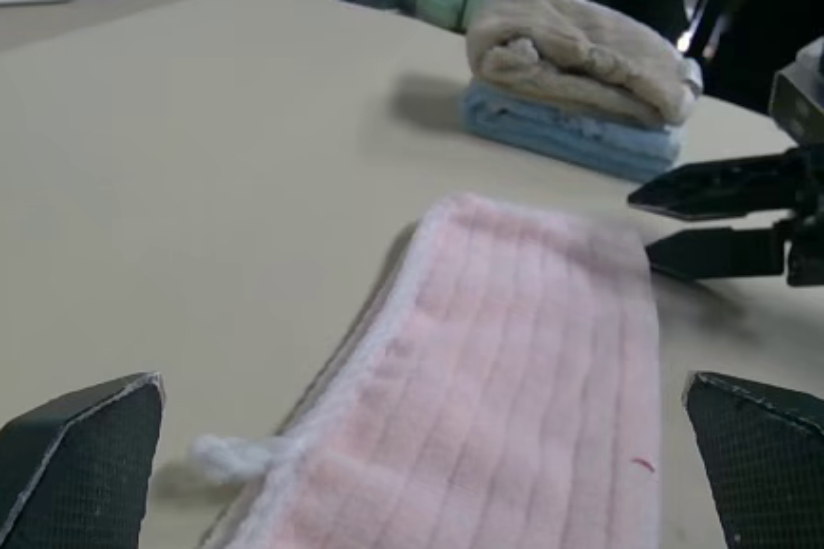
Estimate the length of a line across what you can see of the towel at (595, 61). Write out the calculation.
Physical span ≈ 15.7 cm
Edges: (474, 21), (697, 96)
Span in the image = √((697 − 474)² + (96 − 21)²) = 235 px
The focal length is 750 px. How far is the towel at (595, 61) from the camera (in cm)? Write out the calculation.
Depth = focal length × physical span / span in the image = 750 × 15.7 / 235 = 50.1 cm
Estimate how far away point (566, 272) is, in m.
0.37
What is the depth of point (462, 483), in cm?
23.9
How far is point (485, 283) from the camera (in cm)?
34.7
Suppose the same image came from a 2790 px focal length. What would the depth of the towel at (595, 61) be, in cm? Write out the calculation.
Depth = focal length × physical span / span in the image = 2790 × 15.7 / 235 = 186.4 cm
